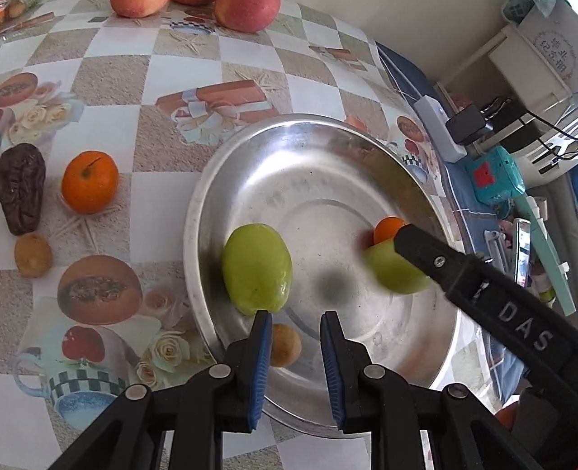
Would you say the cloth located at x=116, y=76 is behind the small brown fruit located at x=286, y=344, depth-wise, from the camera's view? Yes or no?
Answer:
Yes.
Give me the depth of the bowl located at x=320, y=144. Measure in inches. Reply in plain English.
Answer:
The estimated depth of the bowl located at x=320, y=144 from the camera is 8.6 inches.
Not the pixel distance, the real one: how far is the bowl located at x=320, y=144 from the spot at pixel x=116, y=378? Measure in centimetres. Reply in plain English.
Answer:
Straight-line distance, the bowl located at x=320, y=144 to the spot at pixel x=116, y=378: 21.9 centimetres.
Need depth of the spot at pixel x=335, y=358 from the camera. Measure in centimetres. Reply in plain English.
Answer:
The range from the camera to the spot at pixel x=335, y=358 is 8.5 centimetres.
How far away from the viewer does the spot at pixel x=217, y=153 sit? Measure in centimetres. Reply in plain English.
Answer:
The depth of the spot at pixel x=217, y=153 is 15.3 centimetres.
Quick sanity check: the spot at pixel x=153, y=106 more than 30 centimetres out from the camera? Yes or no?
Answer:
No.
